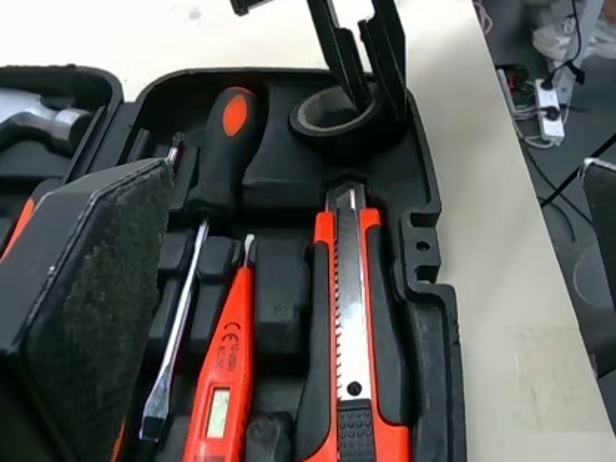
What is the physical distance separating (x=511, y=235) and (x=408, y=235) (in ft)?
0.27

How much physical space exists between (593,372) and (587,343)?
0.047 ft

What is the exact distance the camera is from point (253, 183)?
0.25 meters

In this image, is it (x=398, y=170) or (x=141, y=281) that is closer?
(x=141, y=281)

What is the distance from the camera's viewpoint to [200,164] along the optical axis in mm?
265

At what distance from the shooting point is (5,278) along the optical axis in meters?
0.06

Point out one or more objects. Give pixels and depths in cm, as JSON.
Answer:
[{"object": "orange utility knife", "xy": [350, 359], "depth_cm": 19.5}]

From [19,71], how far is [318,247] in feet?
0.57

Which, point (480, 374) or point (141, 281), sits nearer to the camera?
point (141, 281)

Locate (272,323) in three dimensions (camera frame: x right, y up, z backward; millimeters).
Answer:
(-12, -32, -205)

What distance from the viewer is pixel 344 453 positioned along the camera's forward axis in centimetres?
17.5

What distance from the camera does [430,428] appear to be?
18.1cm

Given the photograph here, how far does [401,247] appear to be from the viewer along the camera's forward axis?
0.744 ft

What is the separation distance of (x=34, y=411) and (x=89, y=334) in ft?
0.03

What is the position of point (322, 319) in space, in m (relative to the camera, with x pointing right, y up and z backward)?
(0.005, -0.031, -0.209)

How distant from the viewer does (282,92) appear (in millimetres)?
295

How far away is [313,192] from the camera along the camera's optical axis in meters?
0.25
